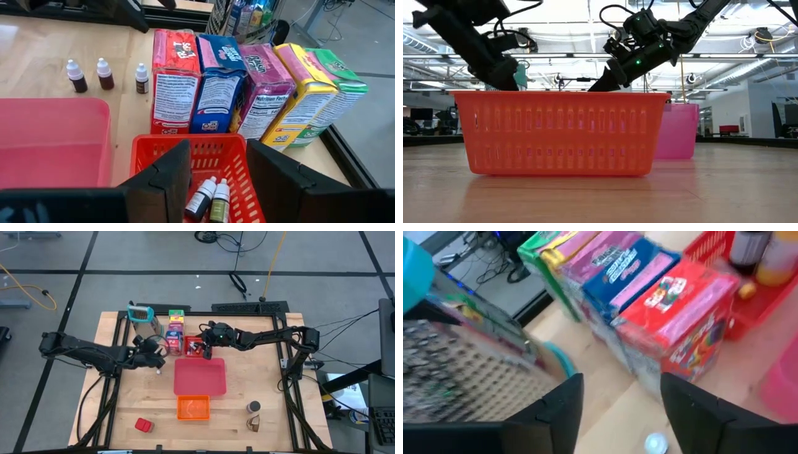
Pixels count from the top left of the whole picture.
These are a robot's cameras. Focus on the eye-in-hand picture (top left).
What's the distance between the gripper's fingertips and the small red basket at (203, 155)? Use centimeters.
11.6 cm.
